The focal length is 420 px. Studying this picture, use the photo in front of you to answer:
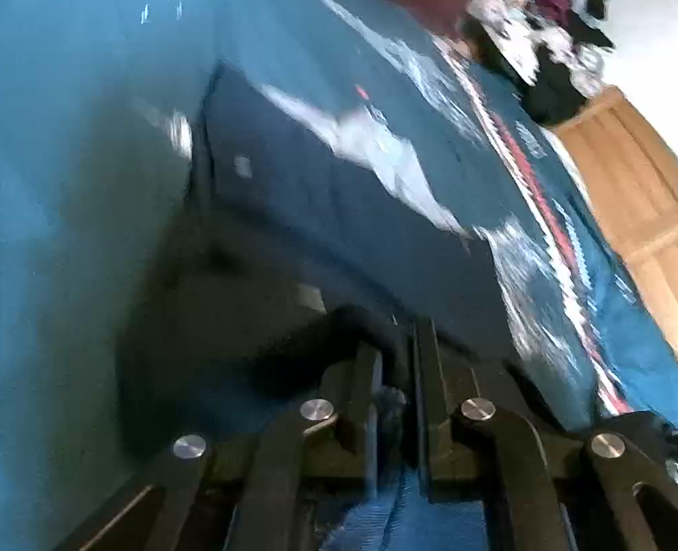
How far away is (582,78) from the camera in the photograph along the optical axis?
4.962ft

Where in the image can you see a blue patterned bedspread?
[33,76]

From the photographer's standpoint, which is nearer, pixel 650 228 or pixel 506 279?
pixel 506 279

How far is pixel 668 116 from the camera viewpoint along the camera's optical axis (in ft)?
4.213

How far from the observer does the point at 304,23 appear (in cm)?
59.7

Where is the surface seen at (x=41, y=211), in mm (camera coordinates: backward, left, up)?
(-205, 181, 30)

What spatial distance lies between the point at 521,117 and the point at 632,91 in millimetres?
688

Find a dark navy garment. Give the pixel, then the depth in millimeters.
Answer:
(325, 192), 411 millimeters

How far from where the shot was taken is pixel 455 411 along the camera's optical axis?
0.082m

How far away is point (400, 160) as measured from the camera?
0.594 meters

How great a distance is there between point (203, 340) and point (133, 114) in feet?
0.601

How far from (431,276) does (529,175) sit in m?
0.799

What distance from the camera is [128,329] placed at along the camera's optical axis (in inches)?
8.74

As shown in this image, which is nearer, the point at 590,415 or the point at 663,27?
the point at 590,415

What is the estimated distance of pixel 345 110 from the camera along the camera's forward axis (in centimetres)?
55.1

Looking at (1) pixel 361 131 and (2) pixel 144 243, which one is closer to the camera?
(2) pixel 144 243

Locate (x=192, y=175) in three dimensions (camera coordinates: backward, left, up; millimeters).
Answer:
(-310, 116, 74)

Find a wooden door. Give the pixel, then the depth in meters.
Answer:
(677, 232), 1.153 meters

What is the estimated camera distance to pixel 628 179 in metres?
1.347

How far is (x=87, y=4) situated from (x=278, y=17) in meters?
0.336
